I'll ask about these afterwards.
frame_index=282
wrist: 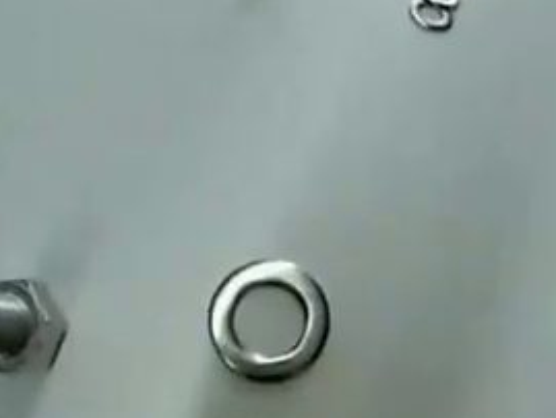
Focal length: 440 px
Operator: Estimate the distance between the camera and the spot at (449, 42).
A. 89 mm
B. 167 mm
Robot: B.
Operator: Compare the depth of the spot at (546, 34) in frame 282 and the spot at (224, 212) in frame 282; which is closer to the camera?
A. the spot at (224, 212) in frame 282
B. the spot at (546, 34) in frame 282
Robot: A.
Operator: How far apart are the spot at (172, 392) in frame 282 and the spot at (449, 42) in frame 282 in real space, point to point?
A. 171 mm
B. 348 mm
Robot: A.
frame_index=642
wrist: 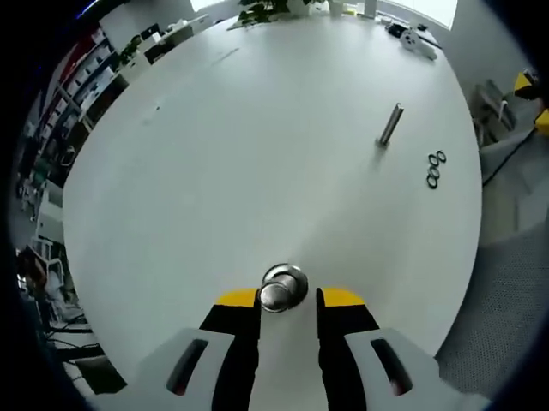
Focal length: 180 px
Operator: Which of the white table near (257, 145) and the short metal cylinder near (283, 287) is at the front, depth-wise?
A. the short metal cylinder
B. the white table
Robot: A.
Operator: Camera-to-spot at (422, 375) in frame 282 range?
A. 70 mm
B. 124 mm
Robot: B.
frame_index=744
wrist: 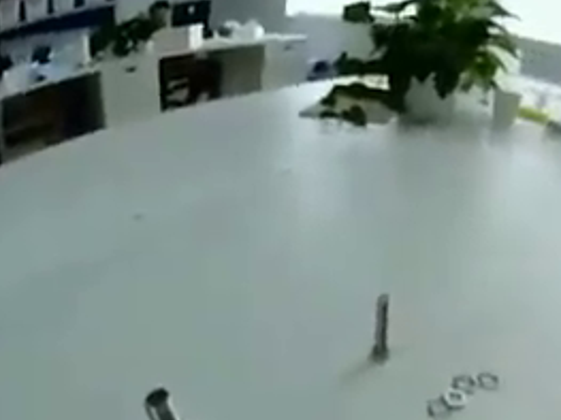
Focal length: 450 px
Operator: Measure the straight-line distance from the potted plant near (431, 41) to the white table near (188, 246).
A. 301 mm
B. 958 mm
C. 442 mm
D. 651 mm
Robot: D.
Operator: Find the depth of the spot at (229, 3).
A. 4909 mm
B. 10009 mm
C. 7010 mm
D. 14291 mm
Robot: A.
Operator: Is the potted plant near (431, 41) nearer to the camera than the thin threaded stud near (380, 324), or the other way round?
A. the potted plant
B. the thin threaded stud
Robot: B.
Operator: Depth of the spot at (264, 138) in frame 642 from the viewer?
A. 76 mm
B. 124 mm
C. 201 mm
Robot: C.
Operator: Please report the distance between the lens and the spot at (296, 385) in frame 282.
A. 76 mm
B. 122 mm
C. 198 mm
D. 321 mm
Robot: B.
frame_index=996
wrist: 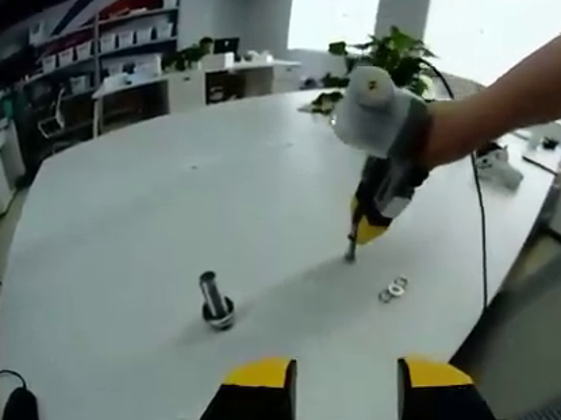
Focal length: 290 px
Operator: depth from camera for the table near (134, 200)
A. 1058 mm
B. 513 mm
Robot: B.
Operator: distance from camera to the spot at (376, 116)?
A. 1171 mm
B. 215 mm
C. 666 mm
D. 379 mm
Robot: B.
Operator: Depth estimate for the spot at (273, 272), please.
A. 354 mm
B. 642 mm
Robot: A.
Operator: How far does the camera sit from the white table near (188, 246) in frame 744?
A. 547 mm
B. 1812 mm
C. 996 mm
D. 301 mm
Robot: A.
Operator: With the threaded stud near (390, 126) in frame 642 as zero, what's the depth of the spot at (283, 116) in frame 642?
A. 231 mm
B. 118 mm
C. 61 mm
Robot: C.
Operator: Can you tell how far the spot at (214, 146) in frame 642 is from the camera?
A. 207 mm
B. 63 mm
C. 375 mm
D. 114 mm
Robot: A.
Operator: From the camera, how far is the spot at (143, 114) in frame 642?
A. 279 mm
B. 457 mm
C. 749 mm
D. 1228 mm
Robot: A.
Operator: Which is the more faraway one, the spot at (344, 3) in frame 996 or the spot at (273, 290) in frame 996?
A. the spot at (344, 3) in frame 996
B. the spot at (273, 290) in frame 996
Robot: A.
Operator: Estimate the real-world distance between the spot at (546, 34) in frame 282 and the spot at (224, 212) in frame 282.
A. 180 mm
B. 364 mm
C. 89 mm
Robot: A.
